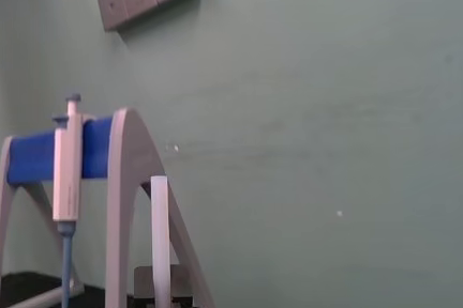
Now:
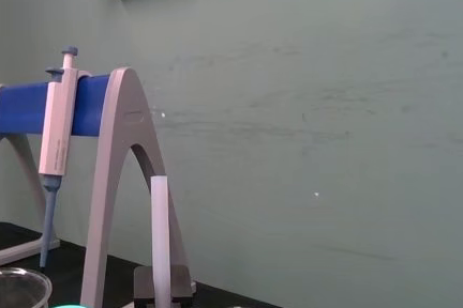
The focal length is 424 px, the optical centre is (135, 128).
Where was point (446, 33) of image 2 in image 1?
[445, 38]
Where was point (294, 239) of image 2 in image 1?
[322, 262]
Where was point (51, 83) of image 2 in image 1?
[58, 130]
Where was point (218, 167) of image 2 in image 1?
[236, 195]
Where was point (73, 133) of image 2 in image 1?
[83, 176]
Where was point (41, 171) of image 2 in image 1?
[55, 218]
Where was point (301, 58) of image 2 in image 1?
[304, 78]
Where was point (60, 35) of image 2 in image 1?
[68, 82]
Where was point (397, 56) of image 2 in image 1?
[399, 66]
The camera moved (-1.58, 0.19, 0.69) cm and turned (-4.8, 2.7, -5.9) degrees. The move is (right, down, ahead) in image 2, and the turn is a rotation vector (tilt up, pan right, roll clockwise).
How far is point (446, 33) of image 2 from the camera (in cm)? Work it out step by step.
In image 1: (445, 38)
Lens distortion: small
With the camera's turn undone = (445, 38) rotated by (4.8, -2.7, 5.9) degrees = (430, 35)
Disparity in x = 430 − 446 = -16 px
Pixels from centre = 430 − 135 = 295 px
Depth = (focal length × move right − pixels from centre × move ahead) ÷ disparity = (424 × (-1.58) − 295 × 0.69) ÷ (-16) = (-669.92 − 203.55) ÷ (-16) = -873.47 ÷ (-16) = 54.6 cm
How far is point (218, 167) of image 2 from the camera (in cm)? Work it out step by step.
In image 1: (236, 195)
Lens distortion: small
With the camera's turn undone = (236, 195) rotated by (4.8, -2.7, 5.9) degrees = (209, 167)
Disparity in x = 209 − 218 = -9 px, too small to triangulate
Depth by eye ≈ 81.4 cm
